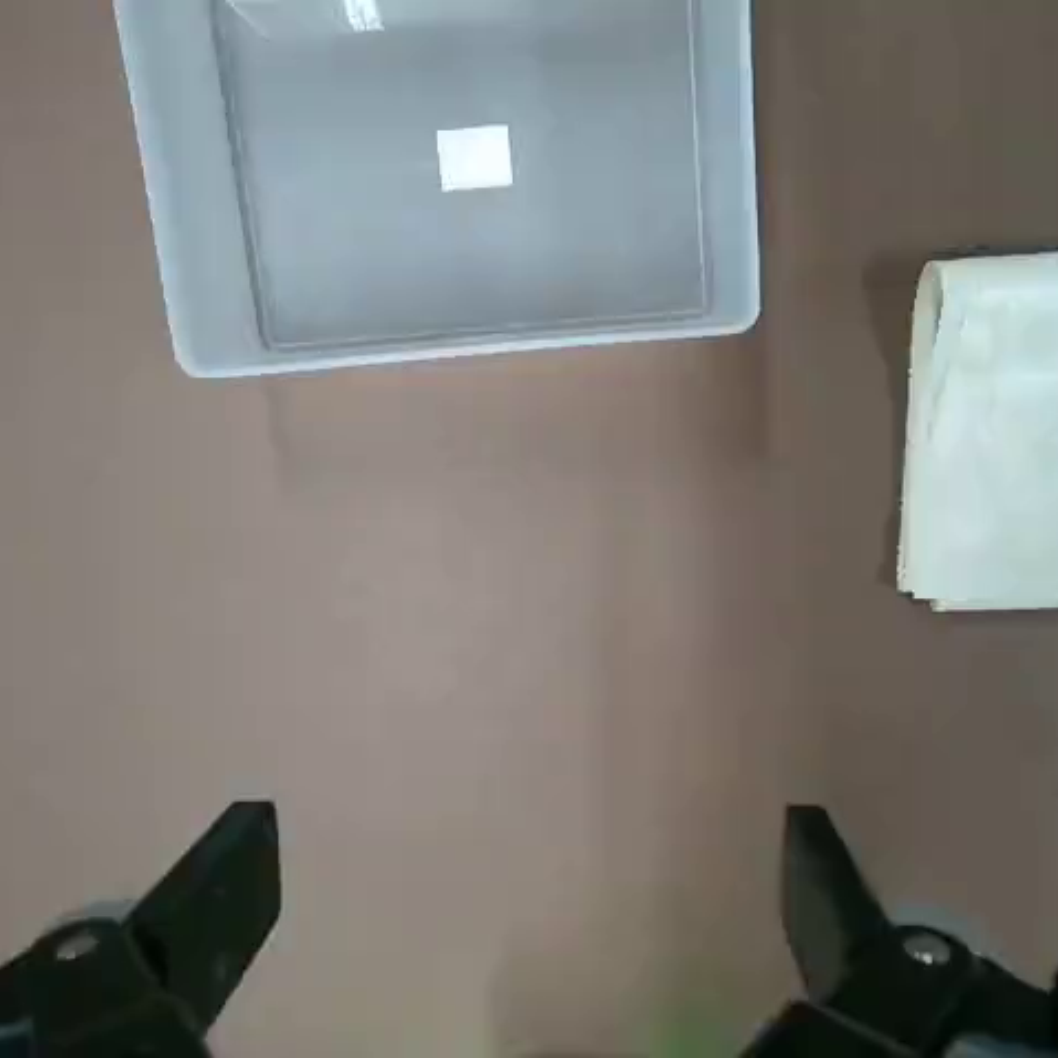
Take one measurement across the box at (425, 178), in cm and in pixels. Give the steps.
Real span ~ 33.0 cm
Edges: (145, 188), (755, 168)
Apparent span = sqrt((755 - 145)**2 + (188 - 168)**2) = 610 px
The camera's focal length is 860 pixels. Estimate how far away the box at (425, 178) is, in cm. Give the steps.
Distance from the camera = focal length * real span / apparent span = 860 * 33.0 / 610 = 46.5 cm
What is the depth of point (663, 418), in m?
0.576
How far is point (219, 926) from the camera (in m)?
0.119
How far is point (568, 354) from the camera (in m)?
0.568
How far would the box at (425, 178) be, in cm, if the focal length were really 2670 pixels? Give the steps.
Distance from the camera = focal length * real span / apparent span = 2670 * 33.0 / 610 = 144.4 cm
